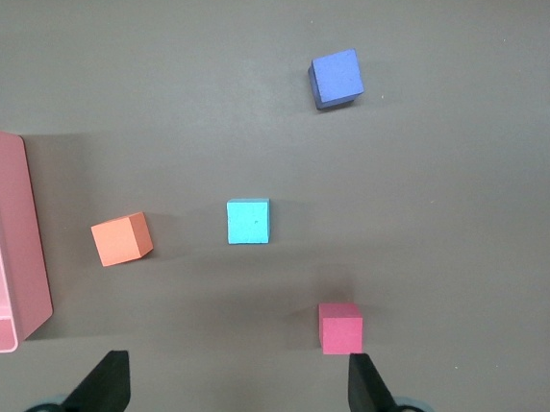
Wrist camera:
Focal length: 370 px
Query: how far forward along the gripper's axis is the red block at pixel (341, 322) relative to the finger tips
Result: 37.9 centimetres
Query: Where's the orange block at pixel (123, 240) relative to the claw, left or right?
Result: left
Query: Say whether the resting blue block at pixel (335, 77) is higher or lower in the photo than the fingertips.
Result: higher
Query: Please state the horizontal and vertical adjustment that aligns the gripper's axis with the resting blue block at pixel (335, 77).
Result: 10.5 centimetres to the right, 22.5 centimetres up
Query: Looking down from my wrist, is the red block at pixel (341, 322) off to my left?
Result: nope
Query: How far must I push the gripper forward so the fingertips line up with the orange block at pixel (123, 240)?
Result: 37.5 centimetres
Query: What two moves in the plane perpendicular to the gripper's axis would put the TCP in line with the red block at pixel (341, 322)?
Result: 12.4 centimetres to the right, 12.3 centimetres down
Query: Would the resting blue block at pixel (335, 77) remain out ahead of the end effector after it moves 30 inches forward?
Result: nope
